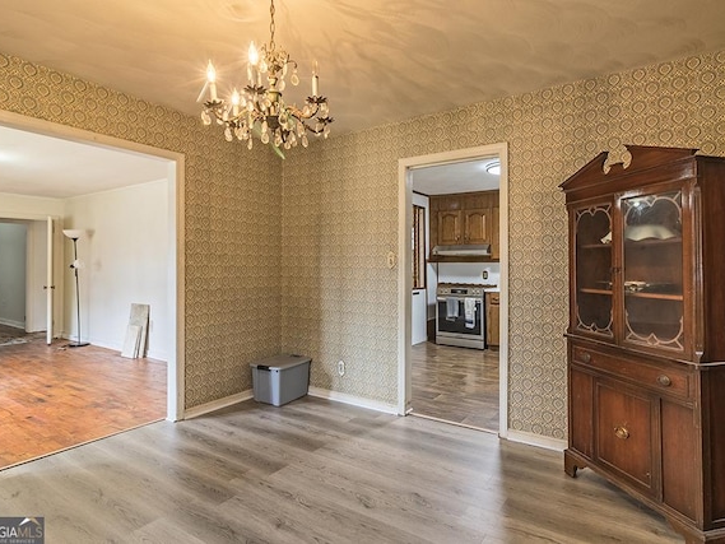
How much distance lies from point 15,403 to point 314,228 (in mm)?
3315

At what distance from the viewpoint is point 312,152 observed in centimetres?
412

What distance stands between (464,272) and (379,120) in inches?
161

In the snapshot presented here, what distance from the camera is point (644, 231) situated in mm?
2126

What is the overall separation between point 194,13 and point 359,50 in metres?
0.90

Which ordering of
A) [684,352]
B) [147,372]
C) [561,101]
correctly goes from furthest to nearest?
[147,372]
[561,101]
[684,352]

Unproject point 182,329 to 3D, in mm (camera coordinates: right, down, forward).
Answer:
(-1539, 491, 3447)

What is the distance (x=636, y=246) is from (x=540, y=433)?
5.11 ft

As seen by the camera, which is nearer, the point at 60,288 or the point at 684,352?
the point at 684,352

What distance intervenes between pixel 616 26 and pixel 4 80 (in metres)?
3.56

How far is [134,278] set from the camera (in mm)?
6295

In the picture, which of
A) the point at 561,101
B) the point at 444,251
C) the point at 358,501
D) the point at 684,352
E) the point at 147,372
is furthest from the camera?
the point at 444,251

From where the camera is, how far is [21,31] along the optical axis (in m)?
2.22

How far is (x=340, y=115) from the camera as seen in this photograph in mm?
3428

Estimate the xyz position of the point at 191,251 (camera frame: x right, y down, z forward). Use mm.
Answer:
(-1487, -178, 3505)

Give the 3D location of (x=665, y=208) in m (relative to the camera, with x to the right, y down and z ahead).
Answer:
(1.53, -0.32, 1.98)

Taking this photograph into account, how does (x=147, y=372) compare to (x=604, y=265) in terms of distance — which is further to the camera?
(x=147, y=372)

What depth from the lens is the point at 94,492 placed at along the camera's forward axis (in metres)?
2.35

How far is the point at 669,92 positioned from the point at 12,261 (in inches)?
451

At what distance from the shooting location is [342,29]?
2.17 m

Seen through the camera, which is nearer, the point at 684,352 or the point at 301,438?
the point at 684,352

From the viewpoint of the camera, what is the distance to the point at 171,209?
3414 mm

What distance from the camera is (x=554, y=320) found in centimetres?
287
